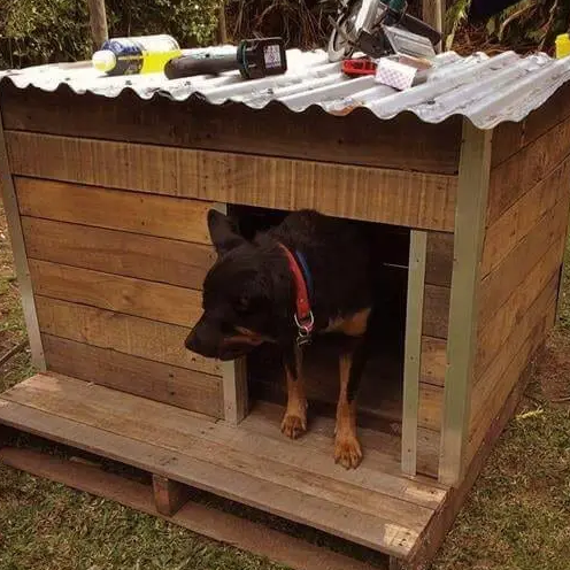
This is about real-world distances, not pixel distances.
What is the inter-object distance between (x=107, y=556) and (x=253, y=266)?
51.5 inches

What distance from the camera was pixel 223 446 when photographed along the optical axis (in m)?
3.03

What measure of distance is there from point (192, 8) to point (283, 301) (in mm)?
6719

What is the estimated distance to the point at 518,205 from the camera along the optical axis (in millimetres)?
2818

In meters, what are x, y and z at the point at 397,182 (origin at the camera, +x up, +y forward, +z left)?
(0.35, 2.44, -0.38)

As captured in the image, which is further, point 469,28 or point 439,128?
point 469,28

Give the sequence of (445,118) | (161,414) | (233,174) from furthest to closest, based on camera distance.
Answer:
1. (161,414)
2. (233,174)
3. (445,118)

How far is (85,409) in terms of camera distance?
3330mm

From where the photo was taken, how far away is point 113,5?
7638mm

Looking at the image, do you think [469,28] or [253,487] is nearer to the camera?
[253,487]

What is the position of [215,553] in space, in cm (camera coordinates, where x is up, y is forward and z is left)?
(-104, 276, 27)

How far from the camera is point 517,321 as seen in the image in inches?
126

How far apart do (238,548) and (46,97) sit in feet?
6.63

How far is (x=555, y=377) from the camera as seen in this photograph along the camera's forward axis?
155 inches

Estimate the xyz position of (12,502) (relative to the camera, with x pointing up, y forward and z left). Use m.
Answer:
(-0.94, 3.09, 1.18)

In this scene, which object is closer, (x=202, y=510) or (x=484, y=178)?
(x=484, y=178)

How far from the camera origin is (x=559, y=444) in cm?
337

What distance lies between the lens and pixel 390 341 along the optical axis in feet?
13.4

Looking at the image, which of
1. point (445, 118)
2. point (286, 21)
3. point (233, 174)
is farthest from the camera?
point (286, 21)

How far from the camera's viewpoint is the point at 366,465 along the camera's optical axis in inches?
114

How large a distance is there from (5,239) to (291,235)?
4208 mm

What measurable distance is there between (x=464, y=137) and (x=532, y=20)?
8.22 meters

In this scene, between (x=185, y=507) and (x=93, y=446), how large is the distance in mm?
476
